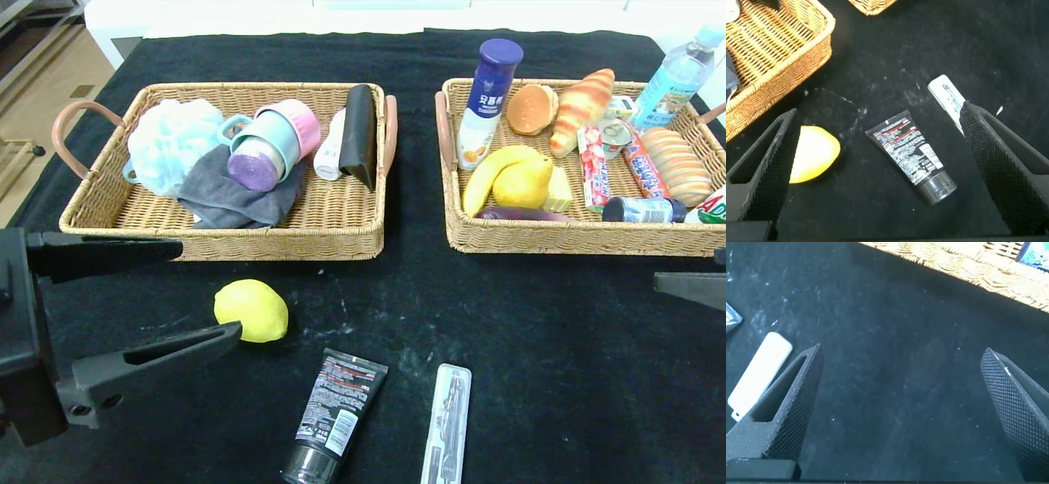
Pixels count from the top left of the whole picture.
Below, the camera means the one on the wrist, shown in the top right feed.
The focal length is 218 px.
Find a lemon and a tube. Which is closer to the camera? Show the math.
Lemon: pixel (813, 155), depth ≈ 24.3 cm
Tube: pixel (911, 155), depth ≈ 28.5 cm
Comparison: 24.3 < 28.5
Closer to the camera: lemon
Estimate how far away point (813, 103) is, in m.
0.32
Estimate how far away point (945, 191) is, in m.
0.26
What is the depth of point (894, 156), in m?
0.29
